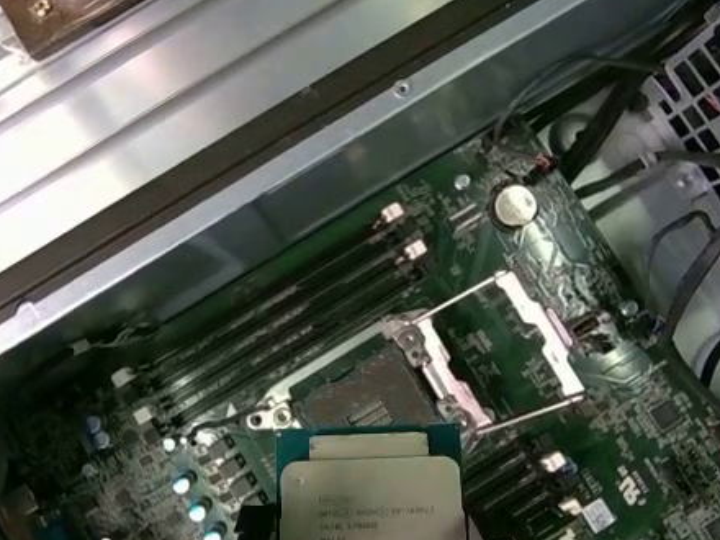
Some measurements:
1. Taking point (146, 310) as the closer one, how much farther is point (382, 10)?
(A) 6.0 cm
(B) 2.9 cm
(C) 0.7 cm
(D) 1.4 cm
A
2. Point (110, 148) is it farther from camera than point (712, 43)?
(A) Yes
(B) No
A
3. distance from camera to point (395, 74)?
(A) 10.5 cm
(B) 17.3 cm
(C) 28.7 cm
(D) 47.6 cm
B
